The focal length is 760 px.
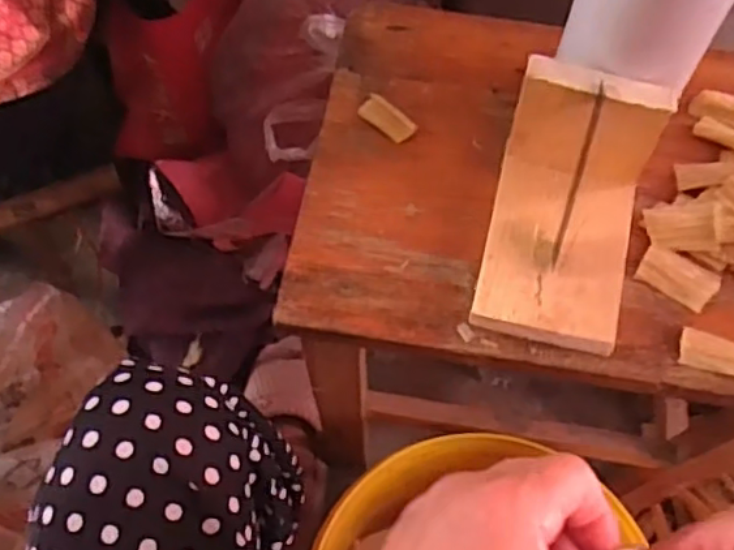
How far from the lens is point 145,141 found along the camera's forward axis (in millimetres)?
853

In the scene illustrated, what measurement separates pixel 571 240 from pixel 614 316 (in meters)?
0.048

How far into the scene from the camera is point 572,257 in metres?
0.409

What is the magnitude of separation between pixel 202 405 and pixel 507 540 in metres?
0.180

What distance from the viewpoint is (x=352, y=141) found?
46.2cm

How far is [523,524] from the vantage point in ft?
0.790

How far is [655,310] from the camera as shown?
41.0 cm

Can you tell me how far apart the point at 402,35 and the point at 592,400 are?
18.52 inches

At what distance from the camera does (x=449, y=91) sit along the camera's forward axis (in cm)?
48.2

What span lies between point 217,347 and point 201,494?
0.462 metres

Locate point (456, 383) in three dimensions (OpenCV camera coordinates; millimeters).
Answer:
(99, 120, 826)

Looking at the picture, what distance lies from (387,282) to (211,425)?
0.413ft

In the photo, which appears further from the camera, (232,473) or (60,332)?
(60,332)

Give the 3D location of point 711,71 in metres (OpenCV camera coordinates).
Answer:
(0.218, -0.129, 0.477)

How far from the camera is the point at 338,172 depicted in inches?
17.87

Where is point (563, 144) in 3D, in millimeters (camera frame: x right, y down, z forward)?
(108, -72, 414)

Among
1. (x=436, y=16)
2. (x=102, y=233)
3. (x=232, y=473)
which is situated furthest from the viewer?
(x=102, y=233)

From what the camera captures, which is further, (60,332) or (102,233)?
(102,233)

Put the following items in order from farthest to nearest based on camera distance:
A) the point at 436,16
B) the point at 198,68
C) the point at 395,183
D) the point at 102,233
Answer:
the point at 102,233 > the point at 198,68 > the point at 436,16 > the point at 395,183

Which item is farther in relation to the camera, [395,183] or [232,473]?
[395,183]

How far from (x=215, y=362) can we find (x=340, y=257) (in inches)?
15.80

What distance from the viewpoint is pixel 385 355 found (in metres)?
0.832

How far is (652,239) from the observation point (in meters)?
0.425
